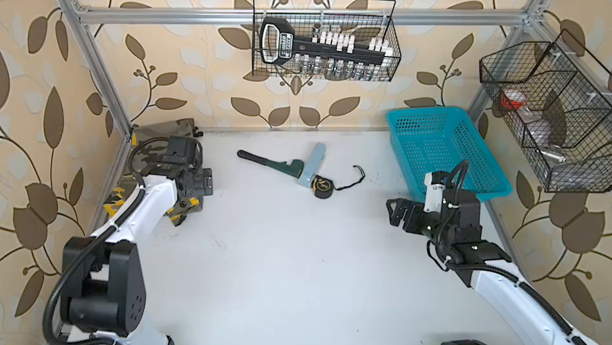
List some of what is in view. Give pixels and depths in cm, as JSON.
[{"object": "black socket set holder", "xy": [278, 44], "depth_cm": 86.6}, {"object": "clear plastic bag", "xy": [538, 132], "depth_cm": 81.5}, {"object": "red capped item", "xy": [514, 99], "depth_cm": 82.1}, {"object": "small black tape measure", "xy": [322, 187], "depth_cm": 103.9}]
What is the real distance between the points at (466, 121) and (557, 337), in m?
0.806
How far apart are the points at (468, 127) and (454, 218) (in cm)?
57.4
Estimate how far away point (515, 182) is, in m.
1.015
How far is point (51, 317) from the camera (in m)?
0.404
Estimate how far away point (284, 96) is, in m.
1.156
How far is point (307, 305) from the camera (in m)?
0.866
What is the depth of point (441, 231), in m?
0.663
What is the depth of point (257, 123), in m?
1.241
